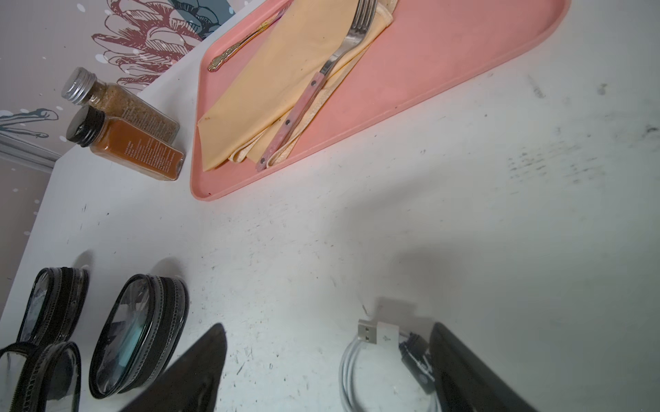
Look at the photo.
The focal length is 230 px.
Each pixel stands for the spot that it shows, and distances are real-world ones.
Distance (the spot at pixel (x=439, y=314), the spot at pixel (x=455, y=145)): 11 centimetres
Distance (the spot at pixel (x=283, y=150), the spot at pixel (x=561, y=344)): 24 centimetres
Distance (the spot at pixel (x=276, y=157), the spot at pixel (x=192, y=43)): 41 centimetres
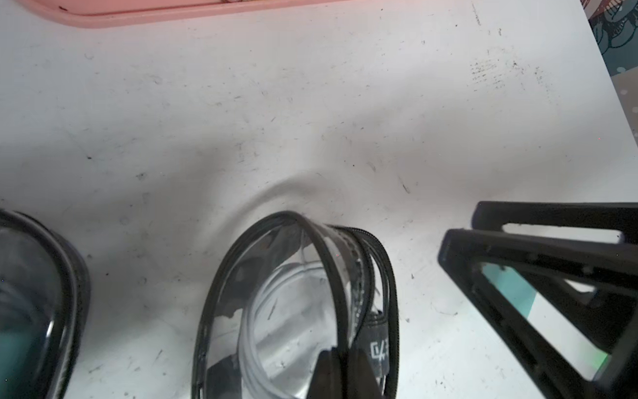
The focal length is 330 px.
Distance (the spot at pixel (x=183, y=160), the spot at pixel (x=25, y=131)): 7 centimetres
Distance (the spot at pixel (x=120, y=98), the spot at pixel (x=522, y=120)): 33 centimetres
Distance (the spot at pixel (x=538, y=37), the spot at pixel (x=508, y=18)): 5 centimetres
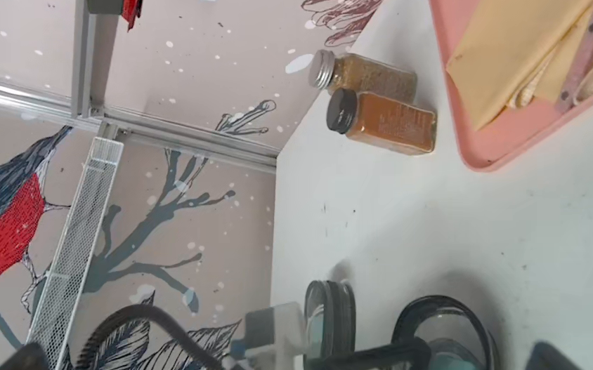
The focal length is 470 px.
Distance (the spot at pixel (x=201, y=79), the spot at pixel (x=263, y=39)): 16 centimetres
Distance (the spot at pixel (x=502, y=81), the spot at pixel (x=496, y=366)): 20 centimetres
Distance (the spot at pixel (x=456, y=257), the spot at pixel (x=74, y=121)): 78 centimetres
